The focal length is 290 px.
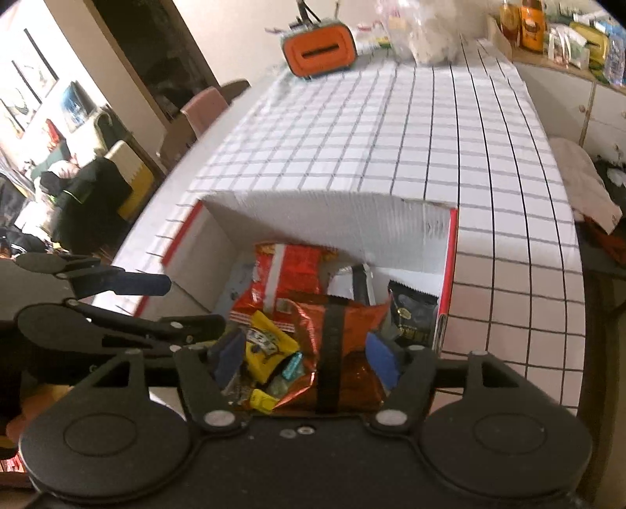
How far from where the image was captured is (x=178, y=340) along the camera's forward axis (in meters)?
0.15

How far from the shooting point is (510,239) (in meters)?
0.28

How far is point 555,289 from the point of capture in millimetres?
230

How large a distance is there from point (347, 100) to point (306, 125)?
0.12 metres

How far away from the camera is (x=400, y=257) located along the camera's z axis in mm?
289

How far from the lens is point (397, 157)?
16.20 inches

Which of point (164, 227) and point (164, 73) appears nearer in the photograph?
point (164, 227)

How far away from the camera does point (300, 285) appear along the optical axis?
0.974ft

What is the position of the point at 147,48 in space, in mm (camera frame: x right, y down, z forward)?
(-1755, -2399, 2176)

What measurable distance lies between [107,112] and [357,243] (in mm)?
2214

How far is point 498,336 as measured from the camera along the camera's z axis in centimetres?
23.5

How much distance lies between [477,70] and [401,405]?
0.79 meters

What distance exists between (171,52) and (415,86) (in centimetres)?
319.2

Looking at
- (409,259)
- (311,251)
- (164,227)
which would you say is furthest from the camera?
(164,227)

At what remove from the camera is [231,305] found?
32.4 centimetres

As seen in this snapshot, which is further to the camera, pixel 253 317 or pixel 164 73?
pixel 164 73

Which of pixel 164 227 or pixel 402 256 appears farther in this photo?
pixel 164 227

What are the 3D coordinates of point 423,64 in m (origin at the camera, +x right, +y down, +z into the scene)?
(0.298, -0.513, 0.567)

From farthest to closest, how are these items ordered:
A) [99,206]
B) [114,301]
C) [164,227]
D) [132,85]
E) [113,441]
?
[132,85] > [99,206] > [164,227] > [114,301] > [113,441]

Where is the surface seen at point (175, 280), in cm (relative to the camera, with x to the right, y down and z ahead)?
(-14.5, 1.6, 29.9)

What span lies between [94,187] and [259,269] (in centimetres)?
172.6

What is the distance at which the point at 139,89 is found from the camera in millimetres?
1692

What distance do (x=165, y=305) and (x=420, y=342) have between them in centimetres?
26.1
